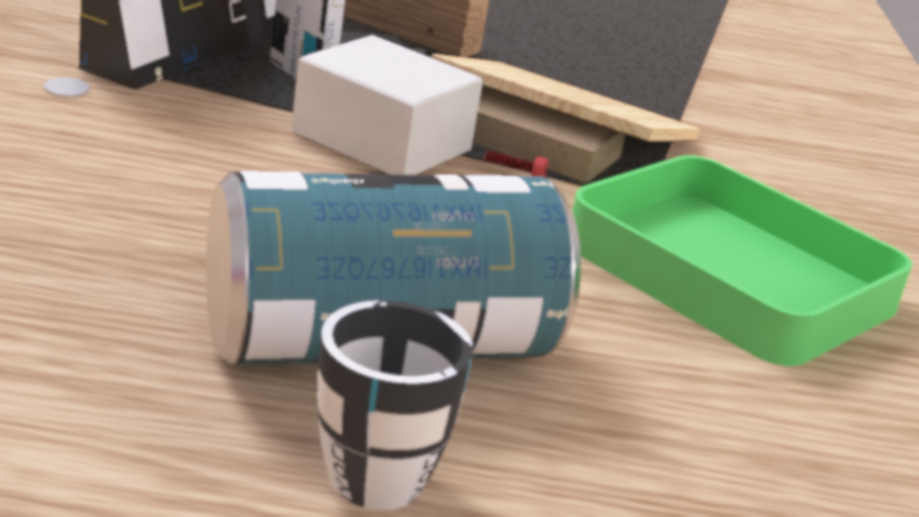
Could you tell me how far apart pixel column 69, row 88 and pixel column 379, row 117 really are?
15.6 cm
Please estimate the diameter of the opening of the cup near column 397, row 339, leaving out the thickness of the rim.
4.0 cm
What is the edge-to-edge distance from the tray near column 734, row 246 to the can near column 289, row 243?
5.7 cm
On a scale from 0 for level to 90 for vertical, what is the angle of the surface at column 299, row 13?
90°
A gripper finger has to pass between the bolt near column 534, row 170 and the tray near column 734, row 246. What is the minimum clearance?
4.1 cm
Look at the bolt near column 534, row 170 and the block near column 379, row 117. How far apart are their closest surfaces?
1.2 cm
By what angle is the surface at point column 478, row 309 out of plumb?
4°
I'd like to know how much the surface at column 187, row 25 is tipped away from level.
74°
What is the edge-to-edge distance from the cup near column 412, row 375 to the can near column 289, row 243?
2.3 cm
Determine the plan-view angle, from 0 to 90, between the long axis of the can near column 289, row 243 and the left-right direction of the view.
16°
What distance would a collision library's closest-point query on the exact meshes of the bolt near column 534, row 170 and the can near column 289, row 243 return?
11.6 cm
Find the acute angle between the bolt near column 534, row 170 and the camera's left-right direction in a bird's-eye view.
16°
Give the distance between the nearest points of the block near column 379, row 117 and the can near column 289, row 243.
10.1 cm
